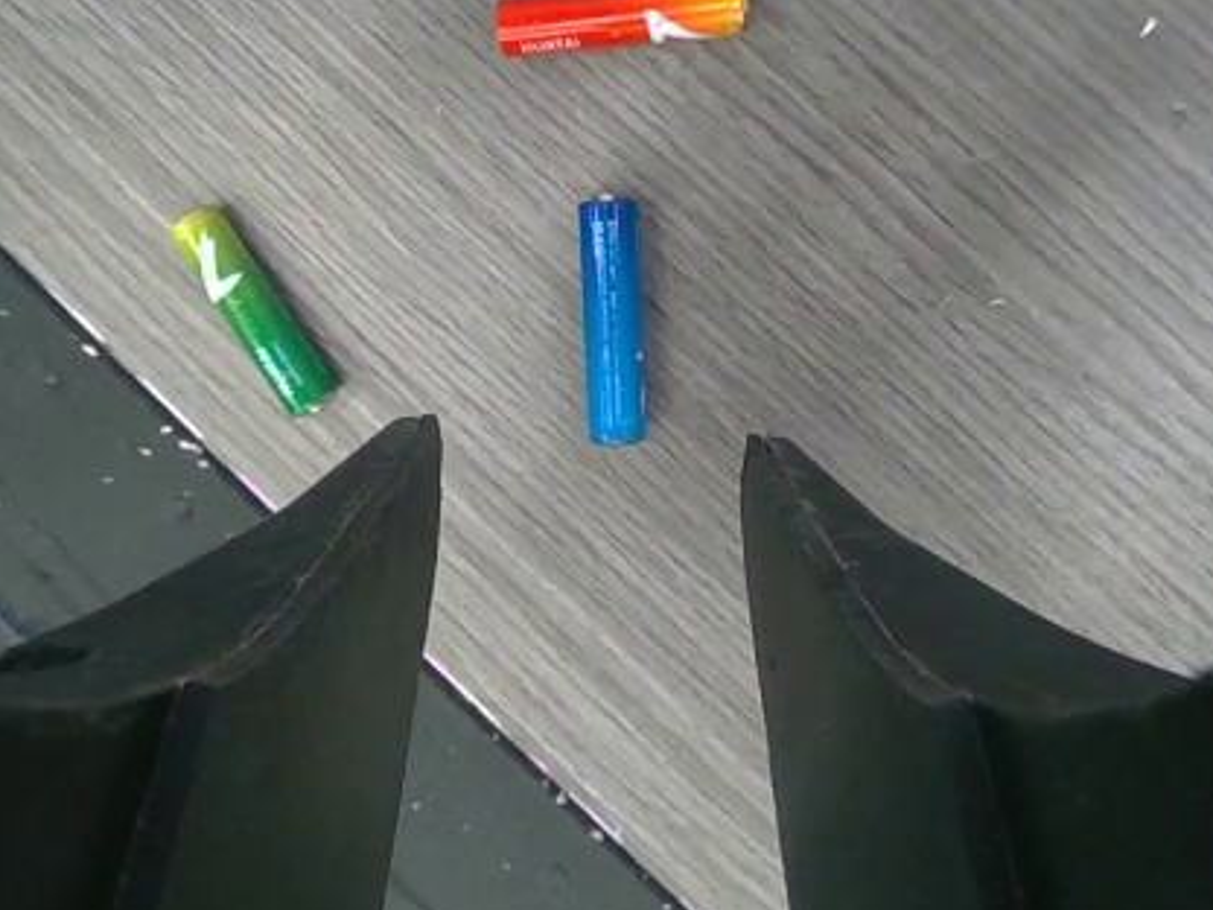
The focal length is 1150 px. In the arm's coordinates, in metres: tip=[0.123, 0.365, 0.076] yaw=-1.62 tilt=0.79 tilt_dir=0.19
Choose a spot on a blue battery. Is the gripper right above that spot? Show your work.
Blue battery: pixel (607, 220)
Where the gripper would land: (666, 386)
Offset right in the picture ≈ -0.008 m
Offset up in the picture ≈ 0.030 m
Picture right, in the arm's axes = (cos(yaw), sin(yaw)) = (cos(-1.62), sin(-1.62)) = (-0.049, -0.999)
Picture up, in the arm's axes = (-sin(yaw), cos(yaw)) = (0.999, -0.049)
Move = offset right · picture right + offset up · picture up = -0.008 · (-0.049, -0.999) + 0.030 · (0.999, -0.049) = (0.030, 0.007) m
Target = tip + move = (0.123, 0.365) + (0.030, 0.007) = (0.153, 0.372) m
Distance to move = √(0.030² + 0.007²) = 0.031 m
Lined up (within 0.02 m)? 0.031 ≥ 0.02, so no
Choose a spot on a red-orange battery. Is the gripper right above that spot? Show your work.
Red-orange battery: pixel (698, 7)
Where the gripper would land: (666, 386)
Offset right in the picture ≈ 0.007 m
Offset up in the picture ≈ 0.064 m
Picture right, in the arm's axes = (cos(yaw), sin(yaw)) = (cos(-1.62), sin(-1.62)) = (-0.049, -0.999)
Picture up, in the arm's axes = (-sin(yaw), cos(yaw)) = (0.999, -0.049)
Move = offset right · picture right + offset up · picture up = 0.007 · (-0.049, -0.999) + 0.064 · (0.999, -0.049) = (0.064, -0.010) m
Target = tip + move = (0.123, 0.365) + (0.064, -0.010) = (0.187, 0.355) m
Distance to move = √(0.064² + (-0.010)²) = 0.065 m
Lined up (within 0.02 m)? 0.065 ≥ 0.02, so no
